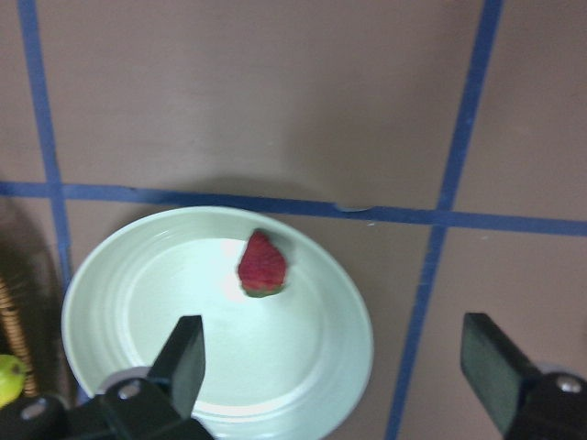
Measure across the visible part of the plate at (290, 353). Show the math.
True size ~ 18.9 cm
Edges: (77, 271), (370, 370)
Size in pixels = sqrt((370 - 77)**2 + (370 - 271)**2) = 309 px
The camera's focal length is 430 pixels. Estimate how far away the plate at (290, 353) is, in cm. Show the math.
Depth = focal length * true size / size in pixels = 430 * 18.9 / 309 = 26.3 cm
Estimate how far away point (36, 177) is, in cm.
26.2
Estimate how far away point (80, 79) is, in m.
0.238
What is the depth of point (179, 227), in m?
0.248
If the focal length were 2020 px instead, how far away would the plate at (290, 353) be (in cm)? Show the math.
Depth = focal length * true size / size in pixels = 2020 * 18.9 / 309 = 123.6 cm
